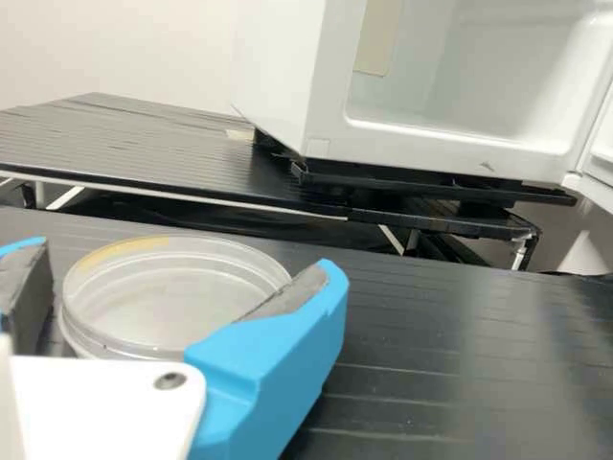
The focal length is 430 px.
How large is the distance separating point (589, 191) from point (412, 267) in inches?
9.15

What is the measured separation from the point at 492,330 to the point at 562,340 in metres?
0.033

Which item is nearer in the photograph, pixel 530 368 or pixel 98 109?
pixel 530 368

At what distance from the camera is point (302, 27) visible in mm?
352

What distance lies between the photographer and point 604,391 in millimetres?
169

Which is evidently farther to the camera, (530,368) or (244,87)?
(244,87)

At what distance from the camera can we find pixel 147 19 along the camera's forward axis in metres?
0.847

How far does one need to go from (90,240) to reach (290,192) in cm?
21.2

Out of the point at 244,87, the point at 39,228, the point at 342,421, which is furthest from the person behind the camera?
the point at 244,87

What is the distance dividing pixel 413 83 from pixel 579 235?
0.893 ft

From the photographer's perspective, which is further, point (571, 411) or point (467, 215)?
point (467, 215)

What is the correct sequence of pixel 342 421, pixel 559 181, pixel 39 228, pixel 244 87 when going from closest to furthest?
pixel 342 421 → pixel 39 228 → pixel 559 181 → pixel 244 87

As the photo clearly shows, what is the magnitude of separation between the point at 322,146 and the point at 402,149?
0.234ft

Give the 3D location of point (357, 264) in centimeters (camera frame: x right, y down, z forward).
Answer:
(2.9, 2.0, 24.4)

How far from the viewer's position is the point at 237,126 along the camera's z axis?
2.450 ft

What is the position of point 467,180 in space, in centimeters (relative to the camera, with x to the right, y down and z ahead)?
(15.1, -4.5, 40.5)

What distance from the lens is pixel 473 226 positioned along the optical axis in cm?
39.9

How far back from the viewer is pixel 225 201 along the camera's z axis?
0.375 meters

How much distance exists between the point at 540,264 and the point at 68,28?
3.015 ft

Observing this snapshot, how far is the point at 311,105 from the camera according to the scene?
1.115 feet

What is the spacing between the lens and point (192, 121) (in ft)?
2.332

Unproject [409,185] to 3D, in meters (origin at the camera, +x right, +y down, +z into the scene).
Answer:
(0.091, -0.039, 0.381)

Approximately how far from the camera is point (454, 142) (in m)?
0.376
